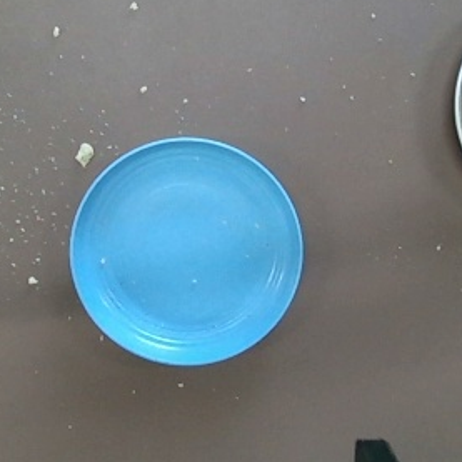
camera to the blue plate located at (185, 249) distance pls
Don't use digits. Five hundred sixty-nine millimetres
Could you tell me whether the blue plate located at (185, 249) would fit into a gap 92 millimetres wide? No
